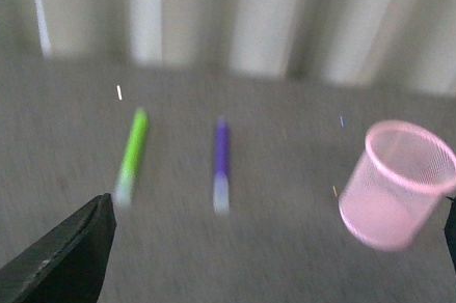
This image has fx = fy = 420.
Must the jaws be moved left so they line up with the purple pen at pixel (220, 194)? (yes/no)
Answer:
yes
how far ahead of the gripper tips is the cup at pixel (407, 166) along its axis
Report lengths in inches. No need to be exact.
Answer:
11
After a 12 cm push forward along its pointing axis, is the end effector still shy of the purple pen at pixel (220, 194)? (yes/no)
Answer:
yes
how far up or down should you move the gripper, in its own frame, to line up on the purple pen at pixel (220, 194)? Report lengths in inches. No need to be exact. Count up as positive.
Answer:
-9
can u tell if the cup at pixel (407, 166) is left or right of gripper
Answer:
right
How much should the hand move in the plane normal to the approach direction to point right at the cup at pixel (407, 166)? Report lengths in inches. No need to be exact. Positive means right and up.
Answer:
(7, -7)
